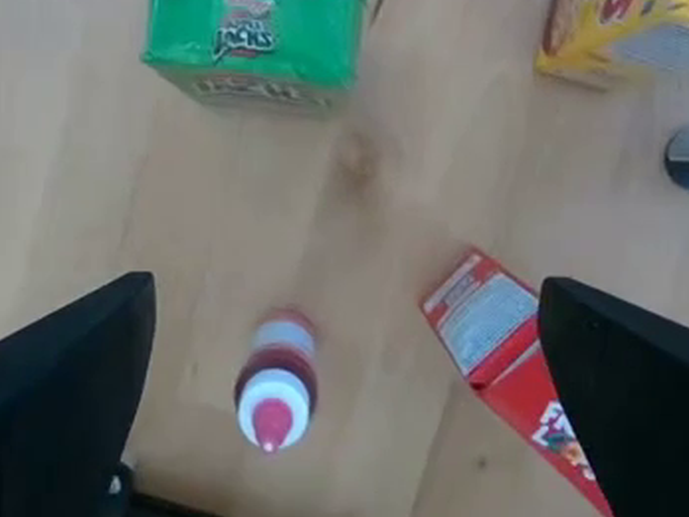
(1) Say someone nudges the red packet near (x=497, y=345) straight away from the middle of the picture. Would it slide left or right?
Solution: right
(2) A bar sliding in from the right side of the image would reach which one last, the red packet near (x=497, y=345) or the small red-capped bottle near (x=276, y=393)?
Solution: the small red-capped bottle
